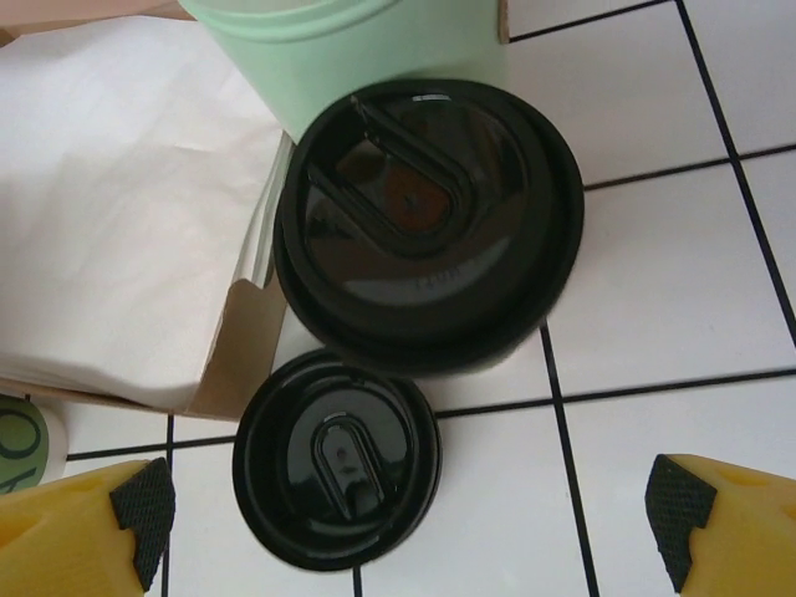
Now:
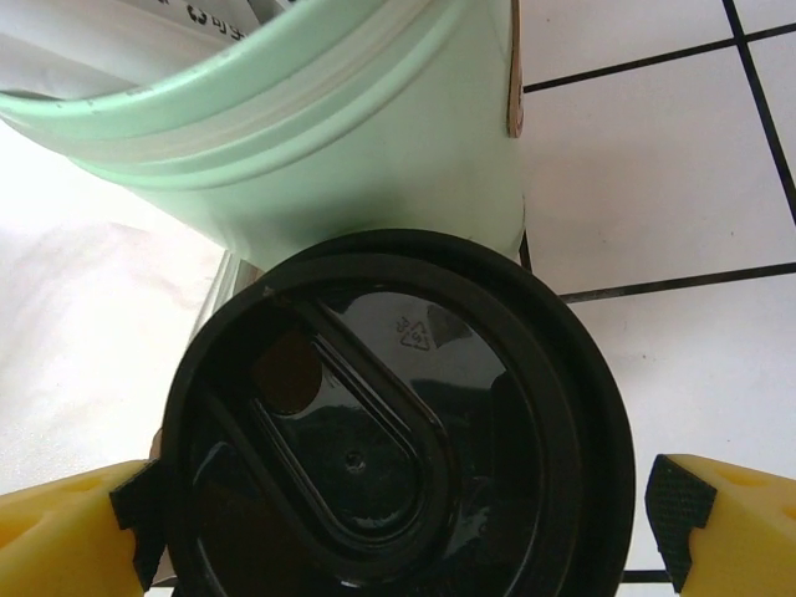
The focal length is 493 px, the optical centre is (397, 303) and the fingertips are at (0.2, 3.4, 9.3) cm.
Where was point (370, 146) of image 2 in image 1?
[407, 21]
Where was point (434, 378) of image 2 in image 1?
[460, 145]
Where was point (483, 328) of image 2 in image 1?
[493, 114]
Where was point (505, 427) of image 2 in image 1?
[505, 167]
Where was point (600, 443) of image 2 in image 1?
[561, 186]
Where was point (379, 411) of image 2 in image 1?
[426, 168]
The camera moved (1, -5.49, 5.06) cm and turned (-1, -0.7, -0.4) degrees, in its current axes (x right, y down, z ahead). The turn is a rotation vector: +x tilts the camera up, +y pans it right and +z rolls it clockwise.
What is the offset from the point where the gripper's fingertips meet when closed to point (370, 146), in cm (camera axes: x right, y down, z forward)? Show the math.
Match in image 1: (407, 21)
Lens distortion: small
With the camera's turn undone = (407, 21) rotated by (1, 0.7, 0.4) degrees = (415, 9)
Disparity in y = 9 - 146 = -137 px
Pixels from centre = 9 - 303 = -294 px
Depth = (focal length × move down - pixels from centre × move ahead) / disparity = (493 × (-5.49) - (-294) × 5.06) / (-137) = (-2706.57 - (-1487.64)) / (-137) = -1218.93 / (-137) = 8.9 cm
Right of the camera = (x - centre x) × depth / focal length = (370 - 397) × 8.9 / 493 = -0.5 cm
Down from the camera = (y - centre y) × depth / focal length = (146 - 303) × 8.9 / 493 = -2.8 cm
From the fingertips = (right, down, depth) - fingertips = (-0.5, -2.8, 8.9) - (0.2, 3.4, 9.3) = (-0.7, -6.2, -0.4) cm
Between the fingers? no
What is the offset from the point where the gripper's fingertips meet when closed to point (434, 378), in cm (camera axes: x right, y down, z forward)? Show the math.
Match in image 1: (460, 145)
Lens distortion: small
With the camera's turn undone = (460, 145) rotated by (1, 0.7, 0.4) degrees = (468, 136)
Disparity in y = 136 - 378 = -242 px
Pixels from centre = 136 - 303 = -167 px
Depth = (focal length × move down - pixels from centre × move ahead) / disparity = (493 × (-5.49) - (-167) × 5.06) / (-242) = (-2706.57 - (-845.02)) / (-242) = -1861.55 / (-242) = 7.7 cm
Right of the camera = (x - centre x) × depth / focal length = (434 - 397) × 7.7 / 493 = 0.6 cm
Down from the camera = (y - centre y) × depth / focal length = (378 - 303) × 7.7 / 493 = 1.2 cm
From the fingertips = (right, down, depth) - fingertips = (0.6, 1.2, 7.7) - (0.2, 3.4, 9.3) = (0.4, -2.2, -1.6) cm
Between the fingers? no
